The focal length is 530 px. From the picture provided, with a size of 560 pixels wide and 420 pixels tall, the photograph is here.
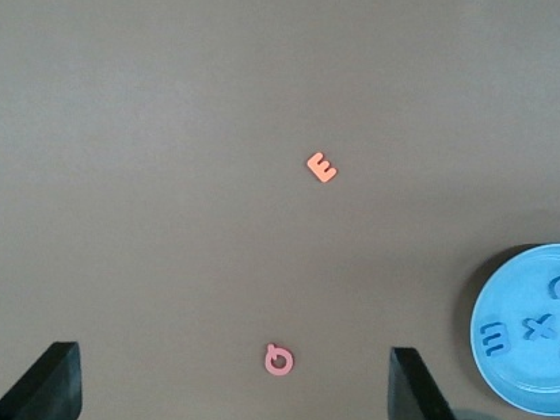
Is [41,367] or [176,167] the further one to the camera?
[176,167]

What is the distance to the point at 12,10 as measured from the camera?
58.3 cm

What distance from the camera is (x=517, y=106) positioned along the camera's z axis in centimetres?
59.8

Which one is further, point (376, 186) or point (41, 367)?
point (376, 186)

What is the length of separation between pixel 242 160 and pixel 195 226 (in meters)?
0.094

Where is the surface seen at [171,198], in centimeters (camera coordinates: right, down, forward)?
(-12.6, -1.4, 61.0)

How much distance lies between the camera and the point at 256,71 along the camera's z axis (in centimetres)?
59.2

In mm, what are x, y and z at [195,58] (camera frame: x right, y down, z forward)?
(-96, -174, 590)

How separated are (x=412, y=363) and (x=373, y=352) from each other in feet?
1.690

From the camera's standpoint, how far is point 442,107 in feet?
1.963

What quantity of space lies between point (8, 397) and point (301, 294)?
0.515m

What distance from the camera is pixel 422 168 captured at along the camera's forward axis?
1.991ft

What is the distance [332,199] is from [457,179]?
0.146 m

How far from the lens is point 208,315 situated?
2.059 feet

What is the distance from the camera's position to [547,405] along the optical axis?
2.036ft

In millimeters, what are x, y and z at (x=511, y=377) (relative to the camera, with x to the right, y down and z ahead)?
(270, 194, 629)

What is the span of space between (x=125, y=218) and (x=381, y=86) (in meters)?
0.334

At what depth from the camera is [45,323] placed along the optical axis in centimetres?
62.8

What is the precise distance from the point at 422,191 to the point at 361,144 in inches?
3.52

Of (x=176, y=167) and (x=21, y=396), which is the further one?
(x=176, y=167)

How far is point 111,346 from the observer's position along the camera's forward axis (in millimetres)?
632
